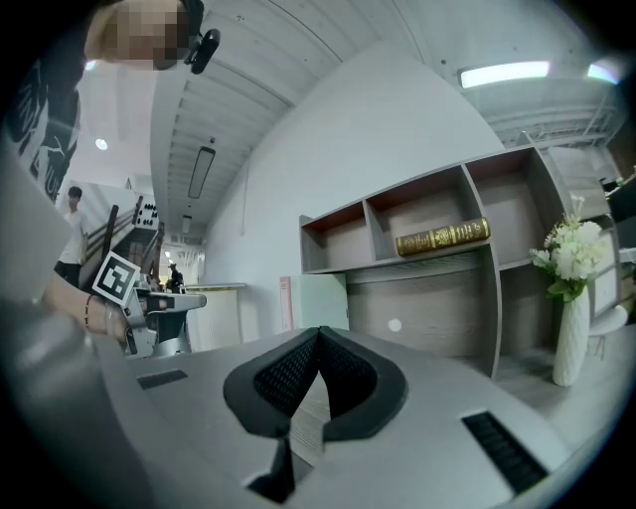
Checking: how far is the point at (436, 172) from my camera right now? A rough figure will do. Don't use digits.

Thirty-one centimetres

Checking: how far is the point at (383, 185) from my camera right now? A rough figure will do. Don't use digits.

Fifty-five centimetres

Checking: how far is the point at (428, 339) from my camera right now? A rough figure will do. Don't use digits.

Thirty-nine centimetres

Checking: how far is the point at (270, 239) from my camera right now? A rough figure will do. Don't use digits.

One hundred eight centimetres

